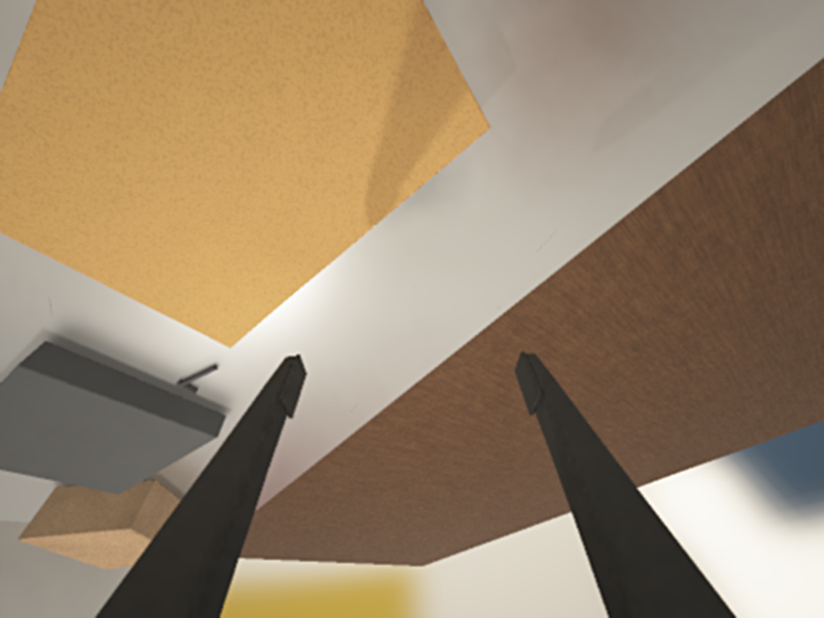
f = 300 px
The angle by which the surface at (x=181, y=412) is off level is 90 degrees.
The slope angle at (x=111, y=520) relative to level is 90 degrees.
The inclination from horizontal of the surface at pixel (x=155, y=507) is 90 degrees.
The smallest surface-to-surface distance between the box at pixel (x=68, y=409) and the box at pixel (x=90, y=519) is 0.022 m.
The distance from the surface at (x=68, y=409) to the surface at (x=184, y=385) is 0.078 m.
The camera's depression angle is 49 degrees.
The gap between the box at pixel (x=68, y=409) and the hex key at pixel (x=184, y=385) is 0.017 m.
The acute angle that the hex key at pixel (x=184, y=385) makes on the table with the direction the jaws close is 26 degrees.
